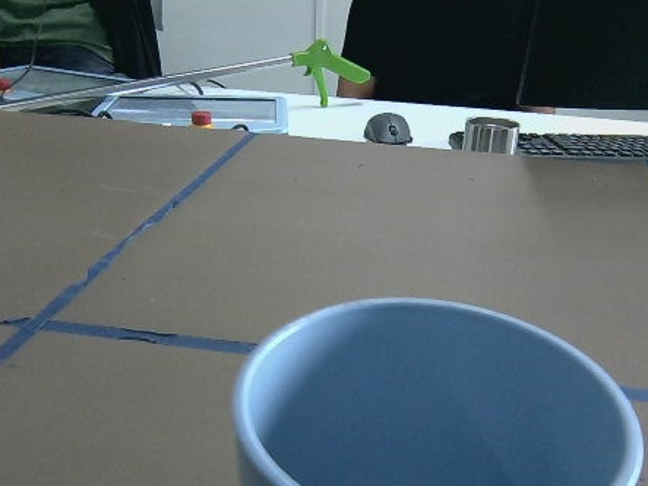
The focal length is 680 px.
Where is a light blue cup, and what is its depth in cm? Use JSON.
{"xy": [442, 458], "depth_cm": 18.1}
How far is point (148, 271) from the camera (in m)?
0.411
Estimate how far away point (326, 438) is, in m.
0.170
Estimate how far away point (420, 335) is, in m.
0.169
